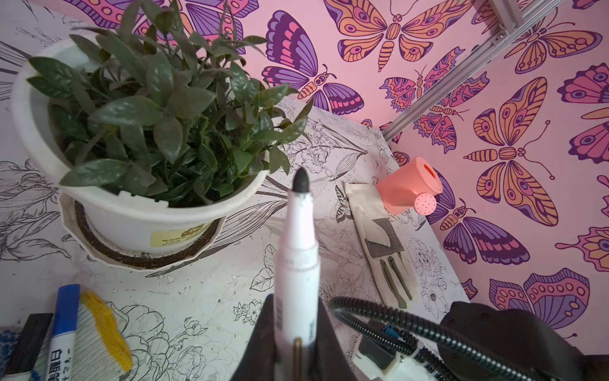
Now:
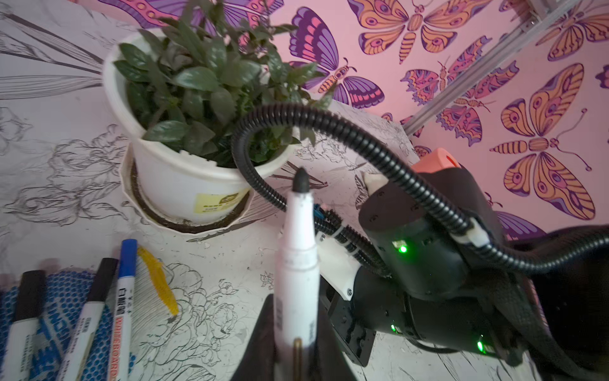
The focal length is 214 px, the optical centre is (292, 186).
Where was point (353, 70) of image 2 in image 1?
[333, 76]
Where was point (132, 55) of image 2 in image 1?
[52, 71]
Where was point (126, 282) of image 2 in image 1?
[63, 340]
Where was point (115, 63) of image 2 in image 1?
[30, 80]
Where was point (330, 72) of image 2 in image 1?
[309, 79]
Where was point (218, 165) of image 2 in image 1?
[170, 205]
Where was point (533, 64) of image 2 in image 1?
[502, 76]
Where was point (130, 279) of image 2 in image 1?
[68, 336]
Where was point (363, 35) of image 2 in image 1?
[343, 42]
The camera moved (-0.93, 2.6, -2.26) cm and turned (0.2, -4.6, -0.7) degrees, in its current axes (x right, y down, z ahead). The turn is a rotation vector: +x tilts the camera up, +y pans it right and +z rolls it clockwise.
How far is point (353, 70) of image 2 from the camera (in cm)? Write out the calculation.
Match in image 1: (333, 76)
Lens distortion: small, but non-square pixels can throw off triangulation
Estimated depth ≈ 57.3 cm
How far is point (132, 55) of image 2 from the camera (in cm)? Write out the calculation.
Match in image 1: (52, 71)
Lens distortion: small, but non-square pixels can throw off triangulation
Estimated depth ≈ 15.4 cm
